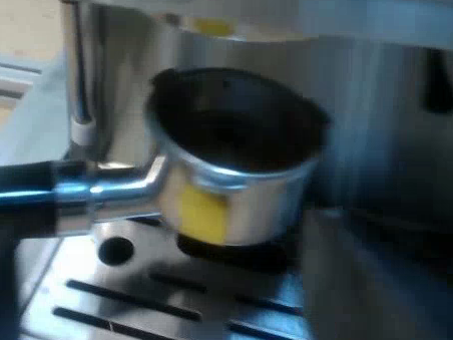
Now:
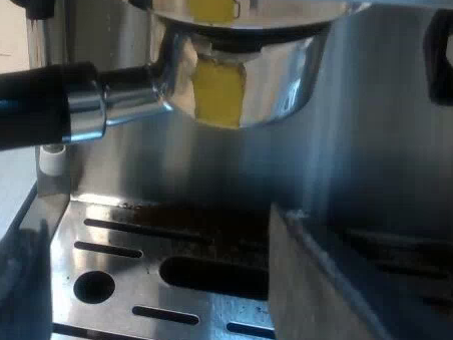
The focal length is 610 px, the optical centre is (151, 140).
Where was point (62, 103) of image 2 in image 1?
moved
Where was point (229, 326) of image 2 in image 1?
[235, 296]
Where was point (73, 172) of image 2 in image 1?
[104, 142]
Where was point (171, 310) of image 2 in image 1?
[186, 278]
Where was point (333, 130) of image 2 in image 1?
[351, 119]
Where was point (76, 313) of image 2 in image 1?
[98, 274]
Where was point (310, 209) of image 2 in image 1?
[325, 190]
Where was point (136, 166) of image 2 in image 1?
hidden
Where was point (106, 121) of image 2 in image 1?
moved
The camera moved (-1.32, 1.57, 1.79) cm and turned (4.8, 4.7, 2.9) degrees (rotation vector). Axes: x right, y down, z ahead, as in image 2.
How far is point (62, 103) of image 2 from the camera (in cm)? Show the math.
Same point in image 1: it moved, so can't triangulate
Estimated depth ~ 19.7 cm
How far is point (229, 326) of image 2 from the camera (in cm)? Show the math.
Same point in image 1: (235, 296)
Lens distortion: small
Without the rotation = (235, 296) rotated by (-4.8, -4.7, -2.9) degrees = (195, 347)
Disparity in x = 195 - 229 = -34 px
Pixels from centre = 195 - 151 = 44 px
Depth = (focal length * move right - pixels from centre * move ahead) / disparity = (610 * (-1.32) - 44 * 1.79) / (-34) = (-805.2 - 78.76) / (-34) = -883.96 / (-34) = 26.0 cm
